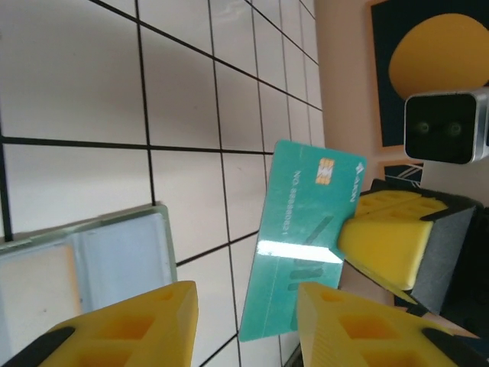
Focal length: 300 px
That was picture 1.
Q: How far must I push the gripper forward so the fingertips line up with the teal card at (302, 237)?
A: 3.9cm.
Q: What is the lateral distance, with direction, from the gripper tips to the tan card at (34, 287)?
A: 11.4cm to the left.
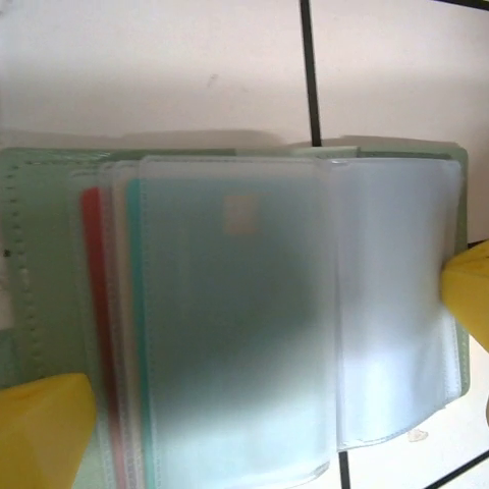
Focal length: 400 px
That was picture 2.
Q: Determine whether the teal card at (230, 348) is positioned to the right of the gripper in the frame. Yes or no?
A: No.
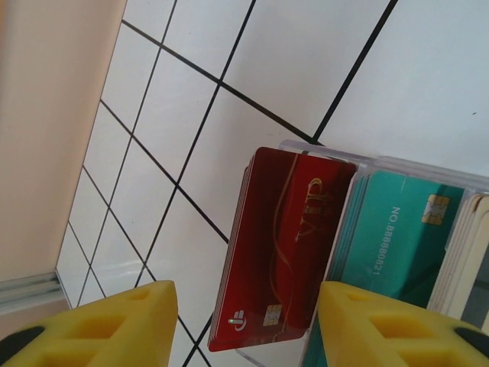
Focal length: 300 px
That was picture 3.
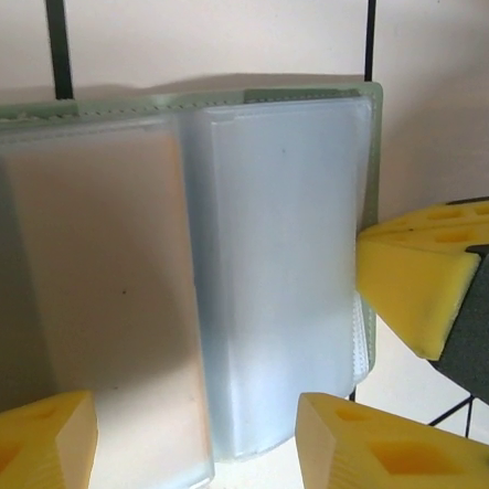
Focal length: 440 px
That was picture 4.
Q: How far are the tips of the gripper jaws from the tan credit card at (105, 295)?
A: 3.2cm.
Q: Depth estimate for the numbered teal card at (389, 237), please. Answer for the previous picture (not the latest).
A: 10.6cm.
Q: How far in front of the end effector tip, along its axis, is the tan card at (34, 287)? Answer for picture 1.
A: 5.0cm.
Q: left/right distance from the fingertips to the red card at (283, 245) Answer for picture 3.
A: 1.6cm to the right.
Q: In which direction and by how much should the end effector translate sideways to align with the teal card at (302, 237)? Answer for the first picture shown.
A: 2.4cm to the right.
